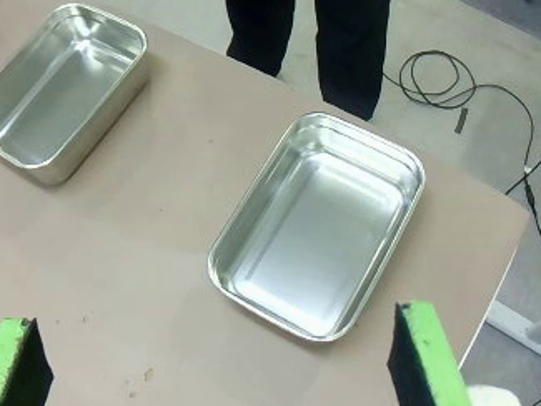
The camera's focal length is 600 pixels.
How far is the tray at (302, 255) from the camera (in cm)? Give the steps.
Actual size ≈ 13.4 cm
Opposite edges: (249, 190), (387, 261)
Size in pixels = √((387 - 249)² + (261 - 190)²) = 155 px
Distance = focal length · actual size / size in pixels = 600 · 13.4 / 155 = 51.9 cm
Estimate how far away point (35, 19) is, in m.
0.686
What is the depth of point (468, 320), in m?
0.475
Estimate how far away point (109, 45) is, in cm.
62.2
